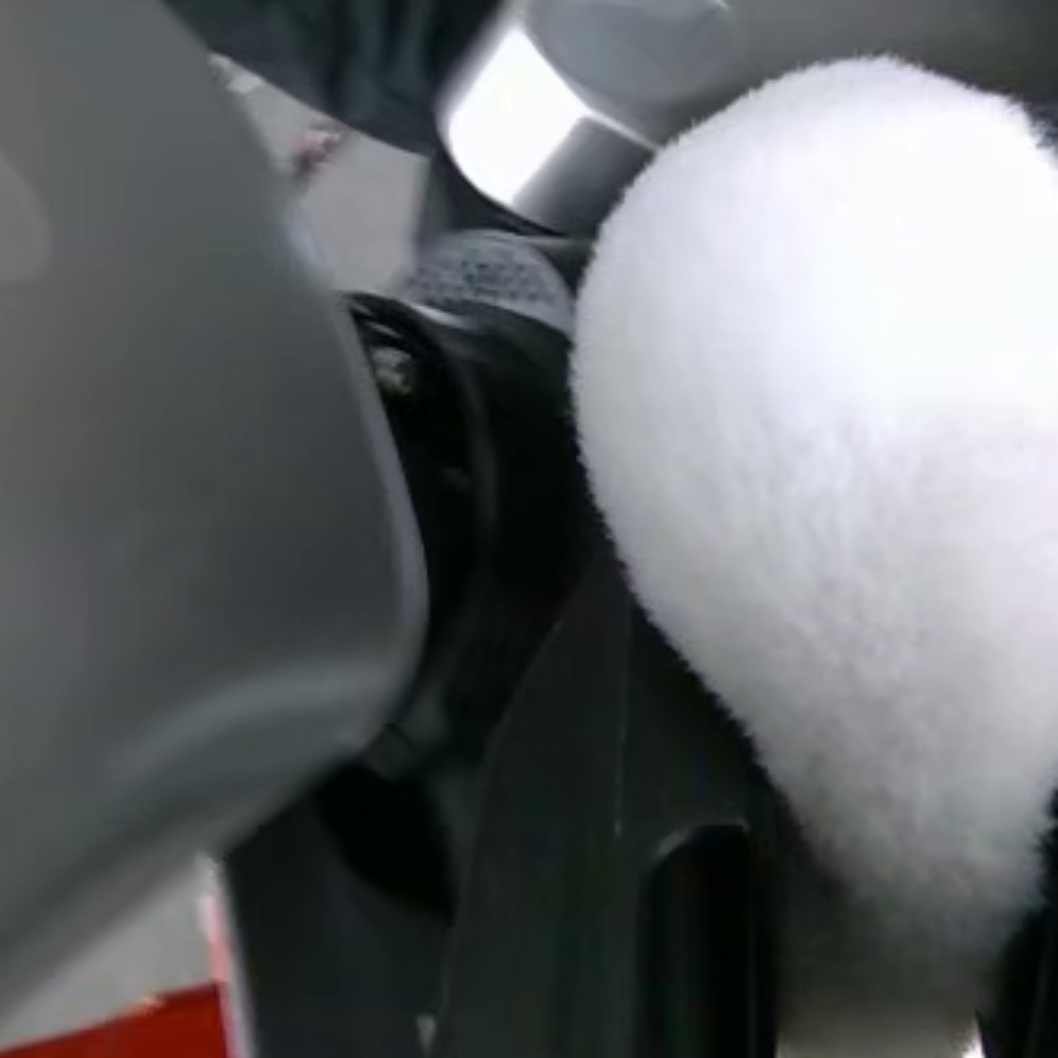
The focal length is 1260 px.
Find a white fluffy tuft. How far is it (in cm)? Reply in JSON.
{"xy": [865, 447], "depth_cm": 5.9}
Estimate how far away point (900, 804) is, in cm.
6.2
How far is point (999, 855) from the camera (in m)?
0.063
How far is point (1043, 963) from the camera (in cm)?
6.7
